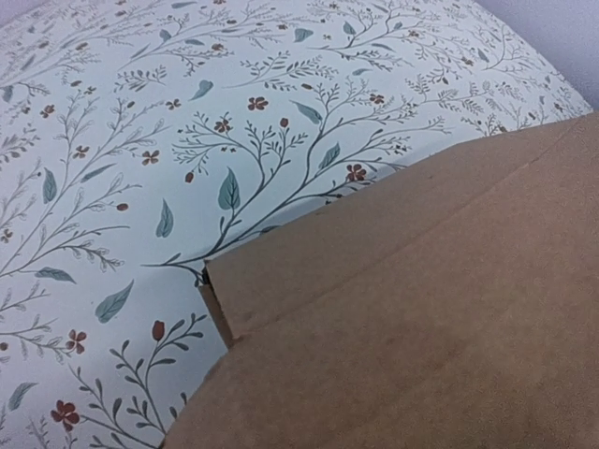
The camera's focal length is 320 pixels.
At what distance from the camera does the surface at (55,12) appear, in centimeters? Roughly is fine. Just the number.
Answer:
30
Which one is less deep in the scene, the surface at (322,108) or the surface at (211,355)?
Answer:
surface at (211,355)
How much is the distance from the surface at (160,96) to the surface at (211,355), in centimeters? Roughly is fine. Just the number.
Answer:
20
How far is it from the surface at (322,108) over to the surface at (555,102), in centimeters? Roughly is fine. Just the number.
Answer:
37
